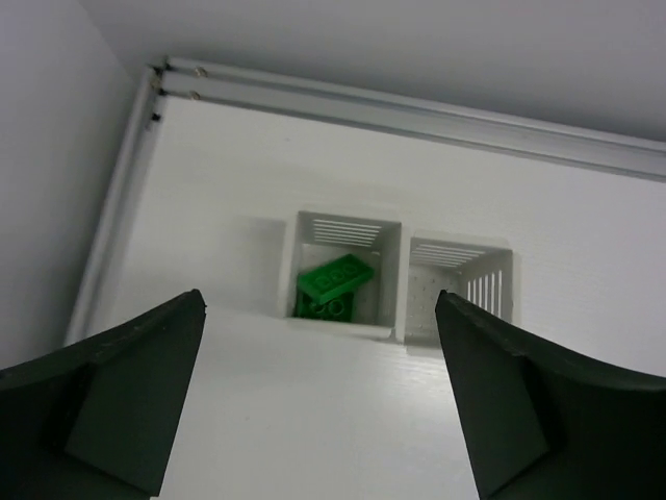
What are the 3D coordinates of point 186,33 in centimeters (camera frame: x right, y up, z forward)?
(-15.4, 22.2, 41.5)

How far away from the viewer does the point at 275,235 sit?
38.7 cm

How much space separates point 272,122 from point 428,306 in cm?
23.7

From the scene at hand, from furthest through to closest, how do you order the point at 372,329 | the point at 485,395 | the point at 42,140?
1. the point at 42,140
2. the point at 372,329
3. the point at 485,395

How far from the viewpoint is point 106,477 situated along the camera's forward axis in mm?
87

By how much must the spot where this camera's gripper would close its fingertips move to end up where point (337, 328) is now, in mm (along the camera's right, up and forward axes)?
(7, -33, 120)

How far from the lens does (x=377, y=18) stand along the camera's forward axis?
35.8cm

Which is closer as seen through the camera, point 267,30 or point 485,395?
point 485,395

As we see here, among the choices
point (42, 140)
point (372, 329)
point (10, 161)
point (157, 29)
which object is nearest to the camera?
point (372, 329)

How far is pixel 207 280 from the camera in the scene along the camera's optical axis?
37.5 cm

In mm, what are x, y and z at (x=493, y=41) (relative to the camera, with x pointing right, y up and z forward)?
(140, 187, 362)

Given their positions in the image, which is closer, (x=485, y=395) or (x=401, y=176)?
(x=485, y=395)

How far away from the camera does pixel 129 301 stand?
0.37 metres

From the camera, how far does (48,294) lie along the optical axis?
1.385 feet

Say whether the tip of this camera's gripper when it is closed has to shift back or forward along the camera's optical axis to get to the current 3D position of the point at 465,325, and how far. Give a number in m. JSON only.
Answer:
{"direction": "back", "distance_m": 0.033}

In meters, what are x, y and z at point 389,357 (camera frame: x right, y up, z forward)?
(0.048, -0.097, 0.370)

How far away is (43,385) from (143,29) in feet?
1.50

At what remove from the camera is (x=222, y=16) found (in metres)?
0.38

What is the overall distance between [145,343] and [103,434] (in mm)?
24

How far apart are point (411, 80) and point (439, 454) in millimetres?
366

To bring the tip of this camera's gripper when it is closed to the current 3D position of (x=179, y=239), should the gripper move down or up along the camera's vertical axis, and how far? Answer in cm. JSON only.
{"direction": "up", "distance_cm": 2.9}

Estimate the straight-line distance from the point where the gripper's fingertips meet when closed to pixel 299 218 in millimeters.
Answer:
147

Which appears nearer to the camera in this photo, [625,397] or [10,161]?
[625,397]

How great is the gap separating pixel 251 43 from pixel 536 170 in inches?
12.57

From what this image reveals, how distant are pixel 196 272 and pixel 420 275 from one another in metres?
0.21

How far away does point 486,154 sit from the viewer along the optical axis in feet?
1.37

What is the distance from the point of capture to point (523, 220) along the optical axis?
0.40 metres
